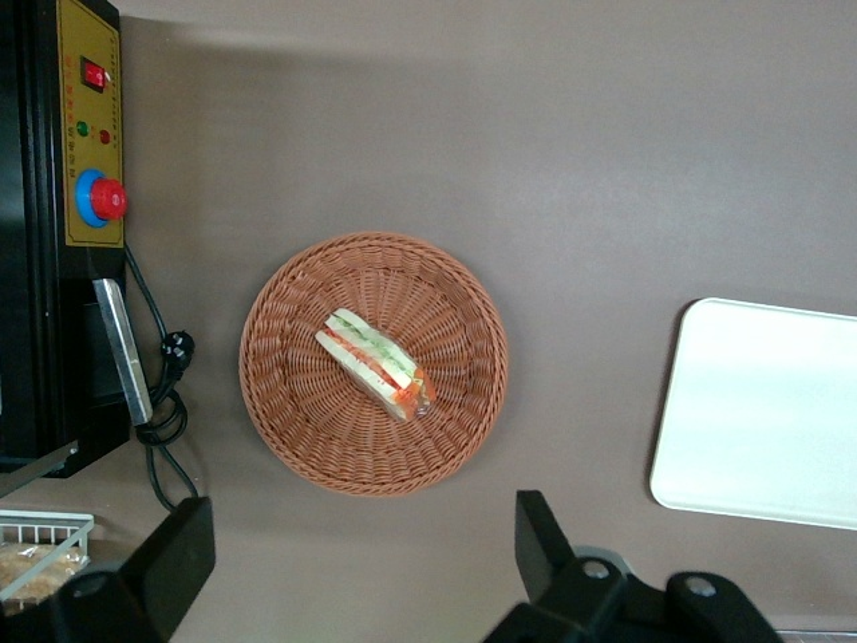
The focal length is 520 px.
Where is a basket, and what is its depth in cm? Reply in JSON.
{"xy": [403, 284], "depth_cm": 59.4}
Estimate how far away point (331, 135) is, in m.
0.58
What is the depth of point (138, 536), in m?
0.64
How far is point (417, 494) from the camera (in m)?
0.64
